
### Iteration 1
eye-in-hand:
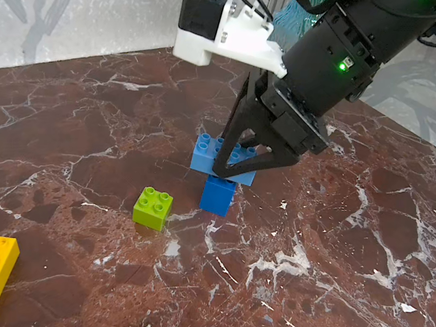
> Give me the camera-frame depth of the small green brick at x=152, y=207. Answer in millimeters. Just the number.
315
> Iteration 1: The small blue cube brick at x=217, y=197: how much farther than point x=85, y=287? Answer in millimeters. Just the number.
88

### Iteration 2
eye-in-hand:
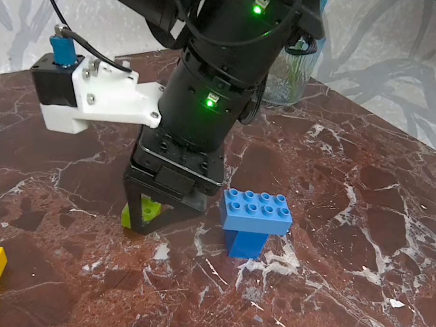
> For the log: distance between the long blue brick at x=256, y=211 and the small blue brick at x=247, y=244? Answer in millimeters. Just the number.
39
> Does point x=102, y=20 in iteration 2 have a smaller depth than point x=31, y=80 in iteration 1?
Nope
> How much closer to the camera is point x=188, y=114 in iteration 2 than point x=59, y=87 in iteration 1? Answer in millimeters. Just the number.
237

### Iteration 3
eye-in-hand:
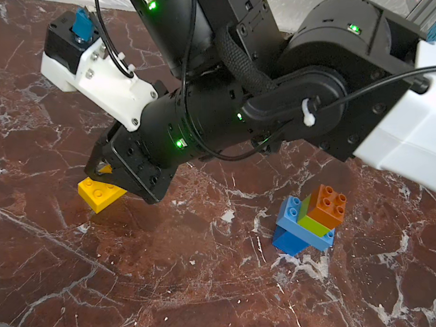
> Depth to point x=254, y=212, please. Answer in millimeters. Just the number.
422
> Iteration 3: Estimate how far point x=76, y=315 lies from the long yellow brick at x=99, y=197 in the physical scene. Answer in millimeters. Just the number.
112
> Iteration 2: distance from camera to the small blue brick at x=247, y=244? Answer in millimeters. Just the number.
314
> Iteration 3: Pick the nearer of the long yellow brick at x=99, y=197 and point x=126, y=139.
point x=126, y=139
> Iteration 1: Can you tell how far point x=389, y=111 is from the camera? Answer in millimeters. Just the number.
761
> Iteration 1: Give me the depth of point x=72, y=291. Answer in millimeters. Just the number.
251
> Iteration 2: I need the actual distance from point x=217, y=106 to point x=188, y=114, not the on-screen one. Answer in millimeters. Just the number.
21
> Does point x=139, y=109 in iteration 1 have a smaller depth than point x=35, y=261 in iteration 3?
Nope
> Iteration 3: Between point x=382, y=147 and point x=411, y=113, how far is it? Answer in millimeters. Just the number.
25
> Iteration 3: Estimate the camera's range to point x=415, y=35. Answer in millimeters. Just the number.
210
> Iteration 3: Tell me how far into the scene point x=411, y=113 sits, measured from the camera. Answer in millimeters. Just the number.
183
